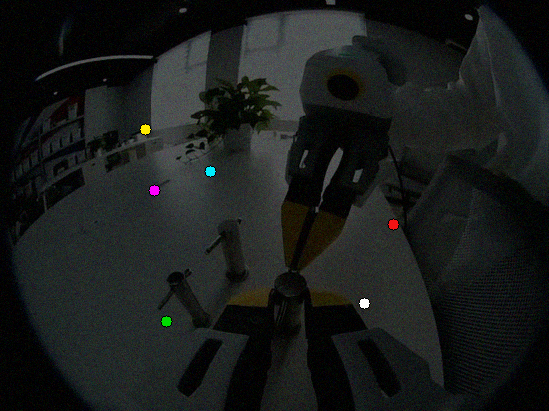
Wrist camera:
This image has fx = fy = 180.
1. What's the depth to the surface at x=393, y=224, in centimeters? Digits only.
28.4
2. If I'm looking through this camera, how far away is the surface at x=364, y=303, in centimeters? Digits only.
15.2
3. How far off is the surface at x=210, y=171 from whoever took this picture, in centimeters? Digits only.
50.0
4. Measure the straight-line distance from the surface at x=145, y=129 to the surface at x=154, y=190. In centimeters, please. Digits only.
428.4
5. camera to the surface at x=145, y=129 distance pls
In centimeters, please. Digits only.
295.6
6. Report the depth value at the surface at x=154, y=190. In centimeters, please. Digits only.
37.0
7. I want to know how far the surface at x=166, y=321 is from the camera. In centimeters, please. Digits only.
11.6
